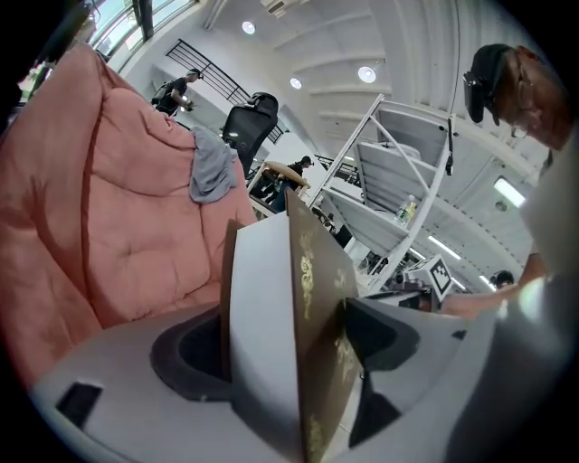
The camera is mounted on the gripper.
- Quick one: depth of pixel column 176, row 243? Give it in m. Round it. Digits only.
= 0.32
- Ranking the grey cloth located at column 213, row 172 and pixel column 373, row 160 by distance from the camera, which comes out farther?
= pixel column 373, row 160
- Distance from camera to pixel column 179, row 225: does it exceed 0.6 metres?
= No.
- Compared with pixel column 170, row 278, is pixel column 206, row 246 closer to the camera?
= No.
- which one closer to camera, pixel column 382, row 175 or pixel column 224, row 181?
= pixel column 224, row 181
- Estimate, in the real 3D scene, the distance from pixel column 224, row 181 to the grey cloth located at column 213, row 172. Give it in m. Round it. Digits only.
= 0.05
